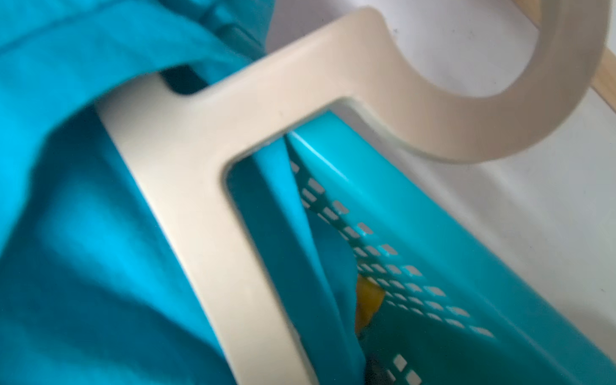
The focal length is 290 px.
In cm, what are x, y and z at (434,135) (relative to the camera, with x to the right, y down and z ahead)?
(3.1, -1.3, 7.1)

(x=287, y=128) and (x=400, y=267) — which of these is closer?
(x=287, y=128)

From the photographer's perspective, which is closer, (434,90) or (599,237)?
(434,90)

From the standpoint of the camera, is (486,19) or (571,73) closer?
(571,73)

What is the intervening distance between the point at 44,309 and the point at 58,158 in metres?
0.03

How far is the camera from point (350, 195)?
83 mm

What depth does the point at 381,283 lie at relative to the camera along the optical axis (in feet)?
0.46

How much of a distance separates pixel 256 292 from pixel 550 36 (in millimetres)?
94

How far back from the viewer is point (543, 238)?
0.19m

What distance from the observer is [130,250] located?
65 millimetres

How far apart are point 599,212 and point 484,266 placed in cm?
18.3

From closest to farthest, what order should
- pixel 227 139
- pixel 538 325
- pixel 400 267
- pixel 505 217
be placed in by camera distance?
pixel 227 139 < pixel 538 325 < pixel 400 267 < pixel 505 217

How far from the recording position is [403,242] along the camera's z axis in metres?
0.09

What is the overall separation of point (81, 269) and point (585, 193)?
0.27m

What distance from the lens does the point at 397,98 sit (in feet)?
0.23

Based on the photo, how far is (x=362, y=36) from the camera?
69mm

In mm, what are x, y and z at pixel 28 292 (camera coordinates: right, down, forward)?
(-60, 20, 61)

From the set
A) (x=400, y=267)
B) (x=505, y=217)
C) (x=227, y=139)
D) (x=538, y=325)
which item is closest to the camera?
(x=227, y=139)

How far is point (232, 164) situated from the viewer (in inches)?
2.43

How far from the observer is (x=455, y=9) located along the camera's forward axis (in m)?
0.19

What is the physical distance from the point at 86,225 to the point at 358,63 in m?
0.07

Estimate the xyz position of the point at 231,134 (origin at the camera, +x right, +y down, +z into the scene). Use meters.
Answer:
(-0.016, -0.011, 0.061)
